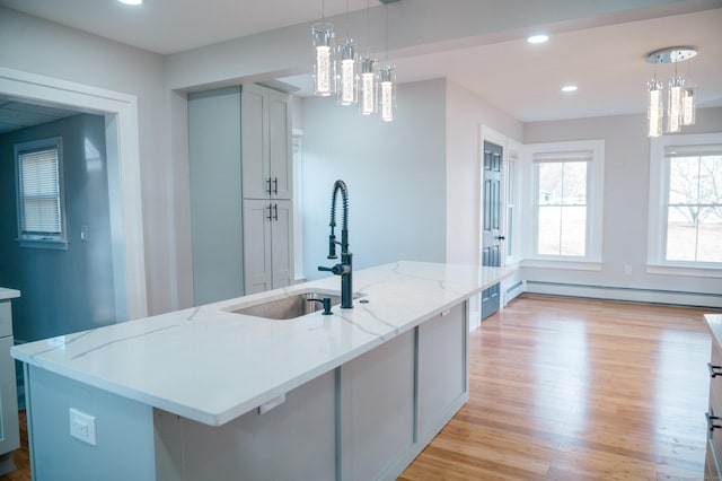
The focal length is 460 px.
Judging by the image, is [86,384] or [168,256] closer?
[86,384]

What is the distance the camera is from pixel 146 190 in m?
3.49

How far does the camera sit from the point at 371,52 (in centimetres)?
279

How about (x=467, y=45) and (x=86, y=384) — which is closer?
(x=86, y=384)

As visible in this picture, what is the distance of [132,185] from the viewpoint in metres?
3.37

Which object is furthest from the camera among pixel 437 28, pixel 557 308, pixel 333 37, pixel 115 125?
pixel 557 308

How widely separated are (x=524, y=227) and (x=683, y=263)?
208 centimetres

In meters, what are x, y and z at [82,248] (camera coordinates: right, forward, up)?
(-2.47, 4.12, -0.08)

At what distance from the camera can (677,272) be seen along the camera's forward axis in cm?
619

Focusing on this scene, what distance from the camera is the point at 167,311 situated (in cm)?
367

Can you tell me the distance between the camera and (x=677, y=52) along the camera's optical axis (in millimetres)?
3598

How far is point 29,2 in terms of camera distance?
8.65 ft

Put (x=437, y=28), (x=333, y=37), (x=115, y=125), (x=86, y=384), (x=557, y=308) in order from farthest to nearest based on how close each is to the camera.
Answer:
(x=557, y=308) > (x=115, y=125) > (x=437, y=28) > (x=333, y=37) > (x=86, y=384)

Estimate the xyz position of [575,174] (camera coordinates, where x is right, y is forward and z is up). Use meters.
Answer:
(3.16, 6.81, 0.97)

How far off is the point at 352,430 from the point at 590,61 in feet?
11.7

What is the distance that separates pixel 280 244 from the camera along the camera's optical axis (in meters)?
3.90

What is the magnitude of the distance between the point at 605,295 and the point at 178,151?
5967 millimetres

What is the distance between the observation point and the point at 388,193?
185 inches

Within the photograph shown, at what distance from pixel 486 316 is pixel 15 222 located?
5411mm

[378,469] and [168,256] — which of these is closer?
[378,469]

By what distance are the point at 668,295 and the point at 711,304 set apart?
47cm

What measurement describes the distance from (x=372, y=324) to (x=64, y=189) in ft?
12.6

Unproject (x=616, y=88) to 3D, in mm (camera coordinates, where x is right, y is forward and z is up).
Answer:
(2667, 4836, 1583)
